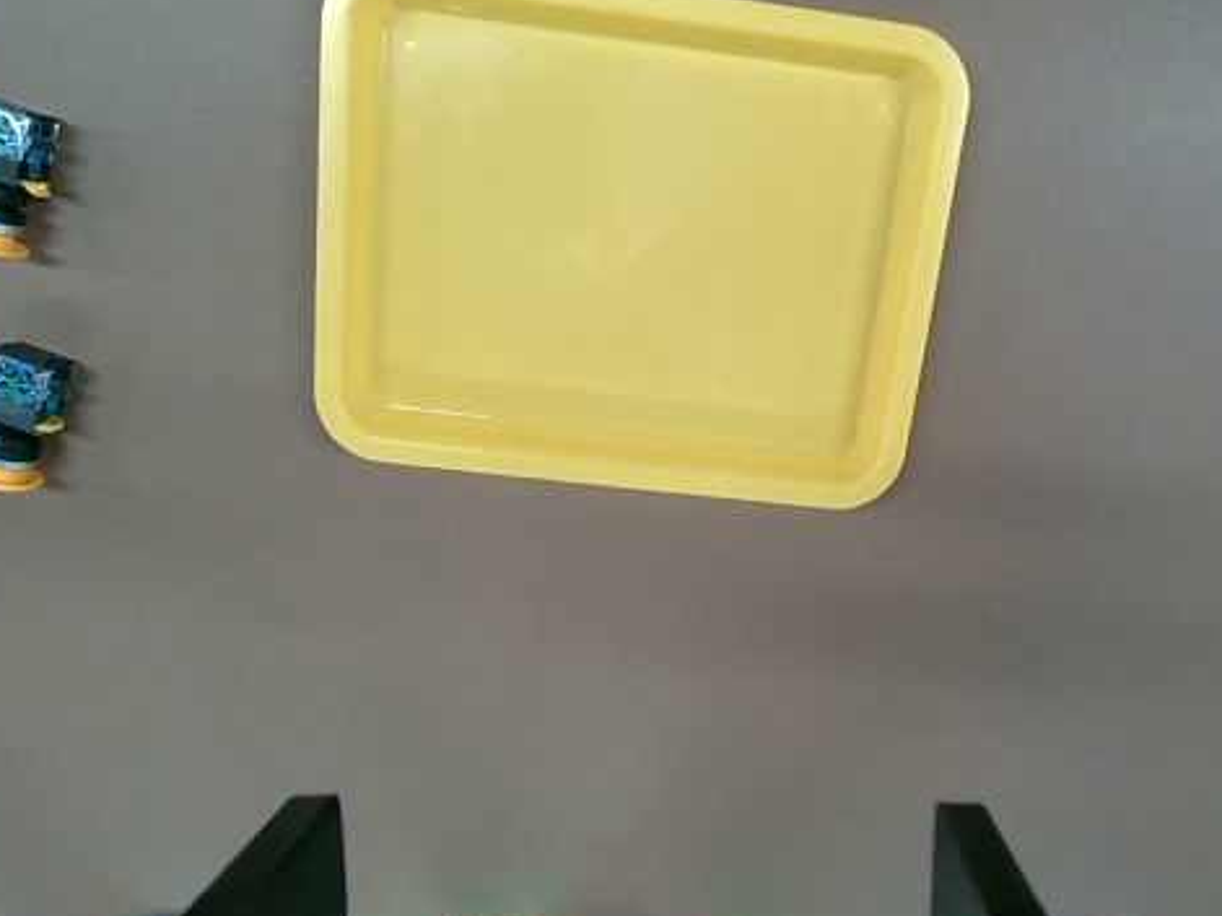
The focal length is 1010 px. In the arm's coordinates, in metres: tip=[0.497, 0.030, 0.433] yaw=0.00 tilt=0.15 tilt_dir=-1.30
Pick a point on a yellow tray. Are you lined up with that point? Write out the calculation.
Yellow tray: pixel (634, 221)
Spot straight below the gripper: (660, 372)
Offset right in the picture ≈ -0.013 m
Offset up in the picture ≈ 0.085 m
Picture right, in the arm's axes = (cos(yaw), sin(yaw)) = (cos(0.00), sin(0.00)) = (1.000, 0.000)
Picture up, in the arm's axes = (-sin(yaw), cos(yaw)) = (0.000, 1.000)
Move = offset right × picture right + offset up × picture up = -0.013 × (1.000, 0.000) + 0.085 × (0.000, 1.000) = (-0.013, 0.085) m
New position = tip + move = (0.497, 0.030) + (-0.013, 0.085) = (0.484, 0.115) m
Distance to move = √((-0.013)² + 0.085²) = 0.086 m
Lined up (within 0.02 m)? 0.086 ≥ 0.02, so no
